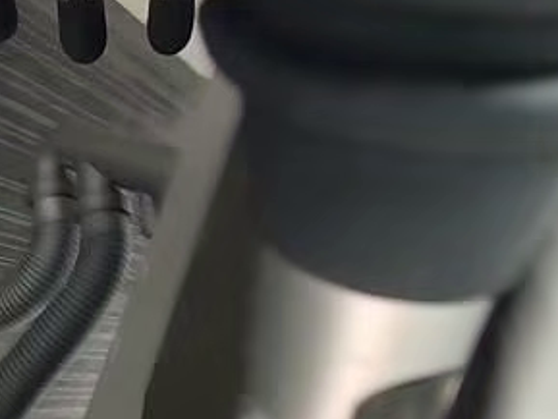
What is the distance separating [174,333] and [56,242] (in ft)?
0.796

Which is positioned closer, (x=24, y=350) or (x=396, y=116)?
(x=396, y=116)

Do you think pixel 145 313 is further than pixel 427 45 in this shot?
Yes

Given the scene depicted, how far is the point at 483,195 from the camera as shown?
0.357 ft

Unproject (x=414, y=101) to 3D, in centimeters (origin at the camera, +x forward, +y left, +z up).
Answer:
(9.4, -1.9, 1.6)

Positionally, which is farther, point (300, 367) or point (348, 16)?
point (300, 367)

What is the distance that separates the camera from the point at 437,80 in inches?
3.64

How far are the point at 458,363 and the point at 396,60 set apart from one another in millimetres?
87

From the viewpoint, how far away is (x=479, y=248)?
12.0cm

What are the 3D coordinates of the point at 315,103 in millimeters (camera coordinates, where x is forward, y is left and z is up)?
(98, -6, 17)

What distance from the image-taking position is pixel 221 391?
9.29 inches

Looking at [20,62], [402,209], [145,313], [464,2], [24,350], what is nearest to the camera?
[464,2]

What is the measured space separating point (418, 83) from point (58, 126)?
858 millimetres

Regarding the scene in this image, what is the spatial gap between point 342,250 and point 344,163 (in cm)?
2.4

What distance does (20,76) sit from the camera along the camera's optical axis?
78.4 cm

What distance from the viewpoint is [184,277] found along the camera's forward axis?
259 mm

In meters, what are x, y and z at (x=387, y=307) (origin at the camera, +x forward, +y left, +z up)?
(0.146, -0.024, -0.022)

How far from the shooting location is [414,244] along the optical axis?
0.391ft

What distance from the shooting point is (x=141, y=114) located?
3.332ft

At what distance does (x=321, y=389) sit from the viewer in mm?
164

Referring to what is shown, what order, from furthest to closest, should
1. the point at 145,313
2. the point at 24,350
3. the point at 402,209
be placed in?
the point at 24,350 > the point at 145,313 > the point at 402,209

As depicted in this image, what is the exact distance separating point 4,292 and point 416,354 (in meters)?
0.418

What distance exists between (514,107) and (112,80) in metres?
0.917
